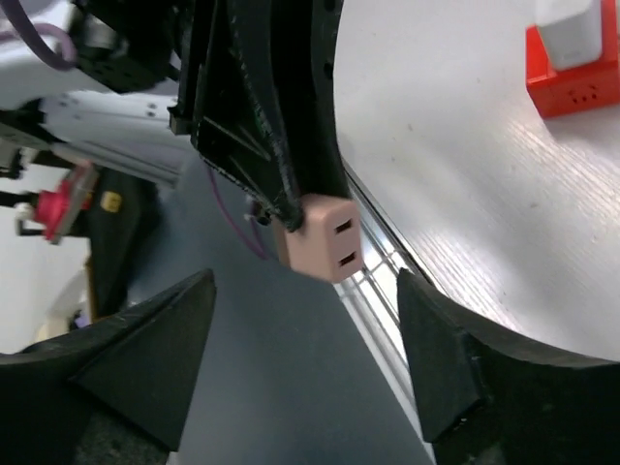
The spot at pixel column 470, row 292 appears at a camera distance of 34.7 cm.
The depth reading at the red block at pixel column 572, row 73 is 27.7 cm.
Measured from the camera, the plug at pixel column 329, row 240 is 18.2 cm away.
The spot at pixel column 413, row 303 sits 12.1 cm from the camera.
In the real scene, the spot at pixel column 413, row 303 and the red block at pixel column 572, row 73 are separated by 26.2 cm, point to point.
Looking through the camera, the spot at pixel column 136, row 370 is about 8.8 cm away.
